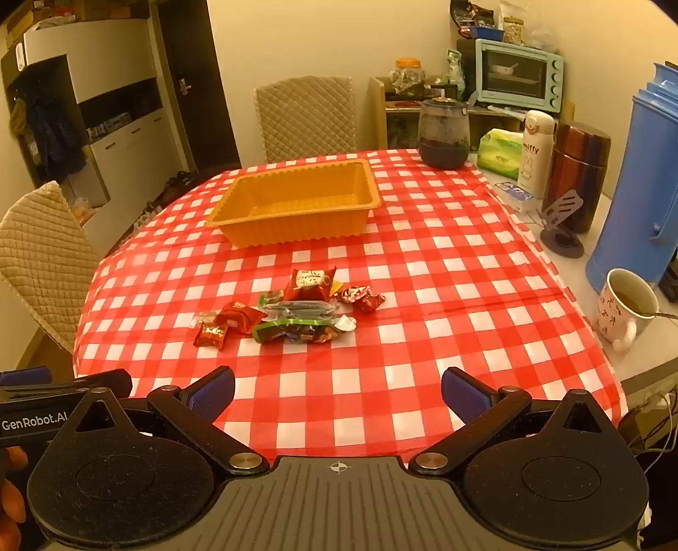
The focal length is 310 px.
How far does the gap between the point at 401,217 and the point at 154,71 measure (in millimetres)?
3246

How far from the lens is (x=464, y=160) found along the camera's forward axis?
2.154 feet

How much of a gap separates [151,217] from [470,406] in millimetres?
2780

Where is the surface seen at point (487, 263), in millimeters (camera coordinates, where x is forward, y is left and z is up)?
(421, -215, 43)

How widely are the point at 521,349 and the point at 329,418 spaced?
8.76 inches

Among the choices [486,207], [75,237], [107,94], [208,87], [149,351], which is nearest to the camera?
[149,351]

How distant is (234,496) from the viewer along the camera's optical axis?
4.5cm

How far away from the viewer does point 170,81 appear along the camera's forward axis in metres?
2.362

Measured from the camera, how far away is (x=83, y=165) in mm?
1631

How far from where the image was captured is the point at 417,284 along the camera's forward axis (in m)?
0.406

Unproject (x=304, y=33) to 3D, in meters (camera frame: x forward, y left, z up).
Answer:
(1.110, 0.161, 1.221)

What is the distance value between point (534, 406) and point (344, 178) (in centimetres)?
58.1

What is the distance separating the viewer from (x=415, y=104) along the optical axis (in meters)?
1.086

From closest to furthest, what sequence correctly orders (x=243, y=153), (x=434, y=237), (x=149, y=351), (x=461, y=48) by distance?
1. (x=149, y=351)
2. (x=434, y=237)
3. (x=461, y=48)
4. (x=243, y=153)

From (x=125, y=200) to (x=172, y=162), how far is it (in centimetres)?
87.7

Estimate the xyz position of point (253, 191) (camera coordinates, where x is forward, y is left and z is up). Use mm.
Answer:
(608, 174, 207)

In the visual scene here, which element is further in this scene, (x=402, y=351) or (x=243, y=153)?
(x=243, y=153)

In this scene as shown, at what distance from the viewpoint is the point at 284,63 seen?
1.214 m

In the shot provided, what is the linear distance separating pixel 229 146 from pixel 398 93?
7.772 feet

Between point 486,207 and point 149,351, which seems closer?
point 149,351

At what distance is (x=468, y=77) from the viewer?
1.065 metres

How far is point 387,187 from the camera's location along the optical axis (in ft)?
2.039
